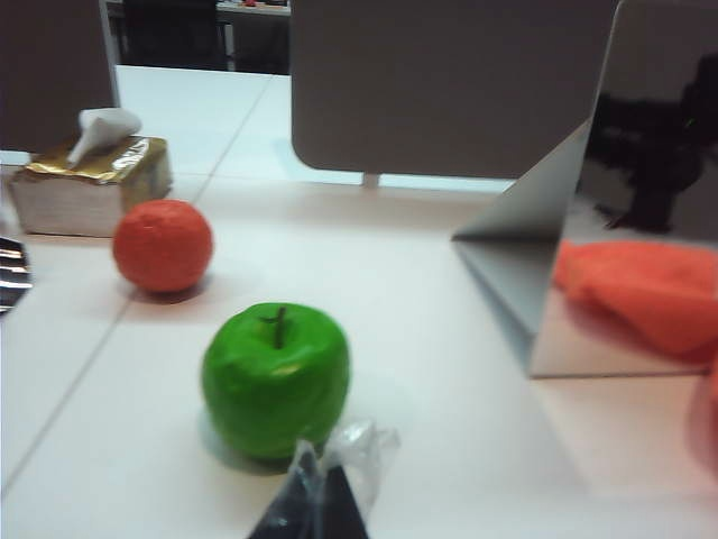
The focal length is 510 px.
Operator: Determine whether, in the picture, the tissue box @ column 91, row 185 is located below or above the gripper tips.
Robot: above
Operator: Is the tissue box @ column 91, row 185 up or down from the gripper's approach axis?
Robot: down
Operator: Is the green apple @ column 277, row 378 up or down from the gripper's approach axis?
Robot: down
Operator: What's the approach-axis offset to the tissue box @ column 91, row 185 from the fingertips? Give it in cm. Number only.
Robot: 37.0
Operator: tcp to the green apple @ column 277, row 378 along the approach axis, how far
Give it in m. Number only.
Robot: 0.123
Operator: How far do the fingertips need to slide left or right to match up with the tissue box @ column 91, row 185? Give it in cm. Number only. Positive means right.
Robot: -24.2
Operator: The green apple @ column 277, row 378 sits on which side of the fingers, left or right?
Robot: left
